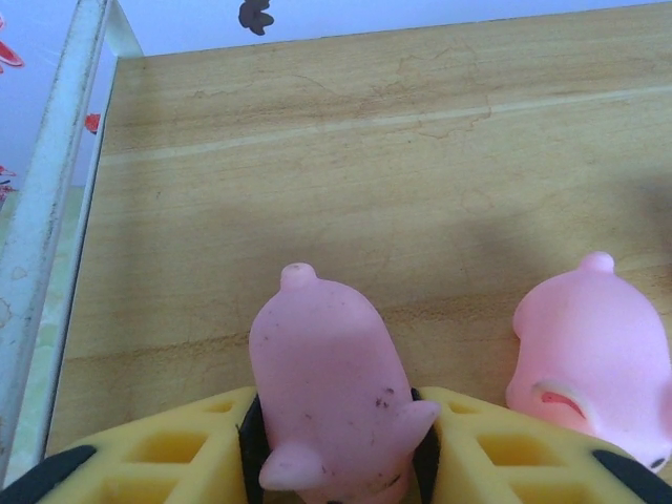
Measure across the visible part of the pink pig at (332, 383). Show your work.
Actual size: about 3.0 cm
Edge pixels: (255, 383), (407, 383)
Apparent size = 407 - 255 = 152 px
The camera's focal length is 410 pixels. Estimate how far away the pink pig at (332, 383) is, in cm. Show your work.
Distance = focal length * actual size / apparent size = 410 * 3.0 / 152 = 8.1 cm
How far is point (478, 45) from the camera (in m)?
0.168
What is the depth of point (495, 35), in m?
0.172
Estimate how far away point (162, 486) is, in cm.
5.5
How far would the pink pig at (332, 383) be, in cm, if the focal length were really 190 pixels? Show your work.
Distance = focal length * actual size / apparent size = 190 * 3.0 / 152 = 3.8 cm
